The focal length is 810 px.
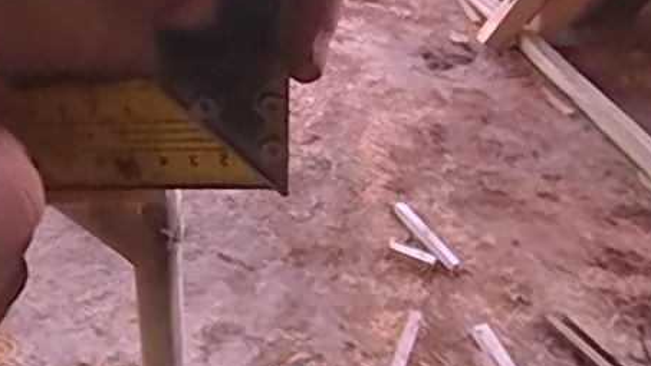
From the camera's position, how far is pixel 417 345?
4.487 feet

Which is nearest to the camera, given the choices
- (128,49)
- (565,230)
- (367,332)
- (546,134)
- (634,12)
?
(128,49)

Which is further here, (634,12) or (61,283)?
(634,12)

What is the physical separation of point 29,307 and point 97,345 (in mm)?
150

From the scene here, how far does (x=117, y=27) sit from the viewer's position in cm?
22.5

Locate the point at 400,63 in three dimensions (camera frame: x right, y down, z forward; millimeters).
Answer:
(186, -307, 2099)

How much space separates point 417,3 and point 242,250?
1.199 m

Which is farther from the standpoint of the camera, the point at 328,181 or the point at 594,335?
the point at 328,181

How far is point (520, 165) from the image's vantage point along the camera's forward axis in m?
1.812

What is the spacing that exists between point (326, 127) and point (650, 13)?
3.307ft

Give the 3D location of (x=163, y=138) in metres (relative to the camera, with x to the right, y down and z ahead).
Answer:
(-0.051, -0.014, 0.249)

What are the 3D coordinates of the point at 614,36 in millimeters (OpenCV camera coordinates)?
(774, -400, 2293)

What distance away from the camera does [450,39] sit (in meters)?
2.220

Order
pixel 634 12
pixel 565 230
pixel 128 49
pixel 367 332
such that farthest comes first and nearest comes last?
pixel 634 12, pixel 565 230, pixel 367 332, pixel 128 49

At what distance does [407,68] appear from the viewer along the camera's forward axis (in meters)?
2.085

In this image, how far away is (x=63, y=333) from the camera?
4.287 feet

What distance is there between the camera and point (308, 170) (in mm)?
1721

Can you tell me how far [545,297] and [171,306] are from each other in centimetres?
86.7

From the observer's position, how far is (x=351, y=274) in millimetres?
1492

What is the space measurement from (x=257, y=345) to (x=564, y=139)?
93.9cm

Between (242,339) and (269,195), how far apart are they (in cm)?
37.0

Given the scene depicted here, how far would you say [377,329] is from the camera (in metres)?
1.390

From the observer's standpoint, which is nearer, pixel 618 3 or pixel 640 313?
pixel 640 313
